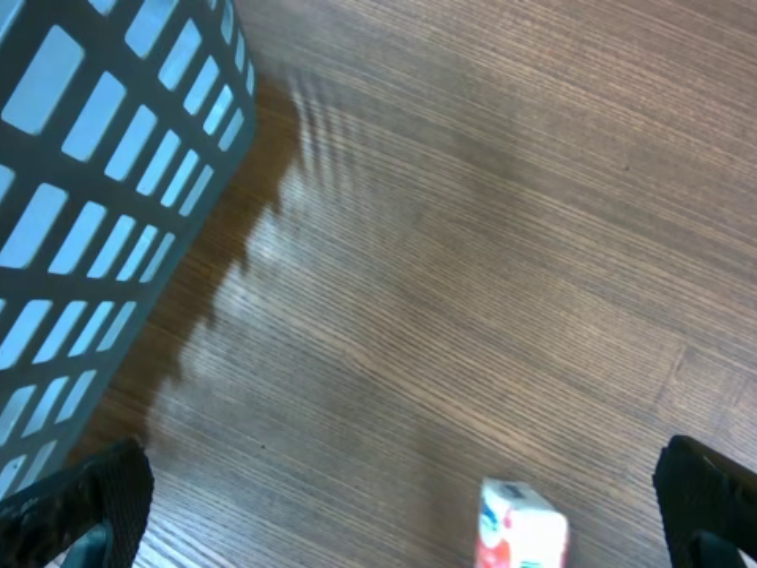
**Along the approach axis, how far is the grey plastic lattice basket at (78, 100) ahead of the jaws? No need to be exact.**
8 cm or so.

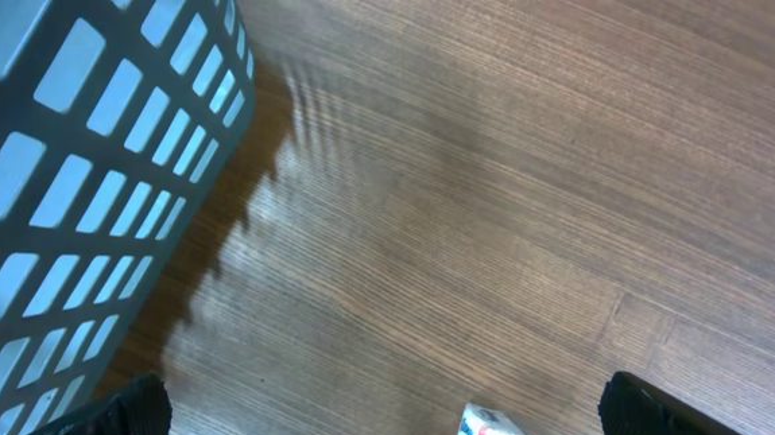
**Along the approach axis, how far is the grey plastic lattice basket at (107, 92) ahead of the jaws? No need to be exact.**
8 cm or so.

